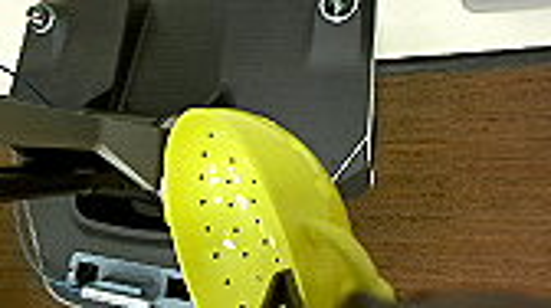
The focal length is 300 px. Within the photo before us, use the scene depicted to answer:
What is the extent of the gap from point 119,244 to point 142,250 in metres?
0.040

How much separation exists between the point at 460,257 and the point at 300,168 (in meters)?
0.650

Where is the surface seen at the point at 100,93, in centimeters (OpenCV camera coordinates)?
(-29.6, -10.3, 50.1)

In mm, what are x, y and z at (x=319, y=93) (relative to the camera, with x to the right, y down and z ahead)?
(63, -85, 415)

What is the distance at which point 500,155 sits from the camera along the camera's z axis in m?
0.625

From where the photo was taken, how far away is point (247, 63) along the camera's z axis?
0.444 metres

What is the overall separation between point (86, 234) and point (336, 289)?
1.528 ft

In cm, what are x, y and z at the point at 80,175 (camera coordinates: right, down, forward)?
(-17.6, 1.9, 26.8)

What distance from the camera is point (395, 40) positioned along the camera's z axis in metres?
0.655

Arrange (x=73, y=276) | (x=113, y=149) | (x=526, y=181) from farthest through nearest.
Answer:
(x=526, y=181)
(x=73, y=276)
(x=113, y=149)

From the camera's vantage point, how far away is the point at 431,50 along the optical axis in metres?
0.650

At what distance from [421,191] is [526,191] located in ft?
0.658

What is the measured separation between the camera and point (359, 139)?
0.394m

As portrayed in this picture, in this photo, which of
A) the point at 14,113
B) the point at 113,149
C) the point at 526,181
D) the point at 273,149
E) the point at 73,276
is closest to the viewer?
the point at 273,149

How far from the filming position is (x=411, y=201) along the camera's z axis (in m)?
0.654

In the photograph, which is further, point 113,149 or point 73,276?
point 73,276

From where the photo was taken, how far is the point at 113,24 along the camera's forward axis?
52.5cm

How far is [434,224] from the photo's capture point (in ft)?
2.108

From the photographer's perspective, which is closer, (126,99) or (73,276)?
(73,276)

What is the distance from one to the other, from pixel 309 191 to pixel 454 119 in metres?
0.640

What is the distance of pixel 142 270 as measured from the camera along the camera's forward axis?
0.425m

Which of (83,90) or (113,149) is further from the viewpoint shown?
(83,90)
